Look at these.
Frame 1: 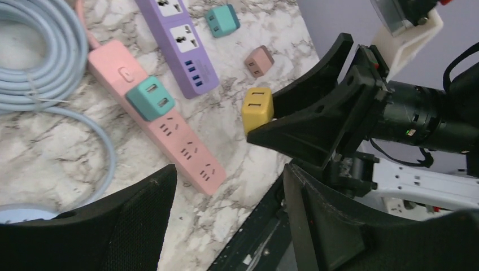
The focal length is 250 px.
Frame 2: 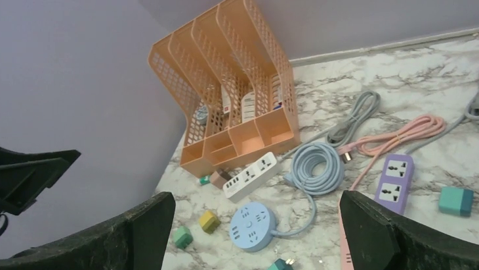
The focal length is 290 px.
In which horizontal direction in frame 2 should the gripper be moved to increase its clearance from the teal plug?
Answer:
Left.
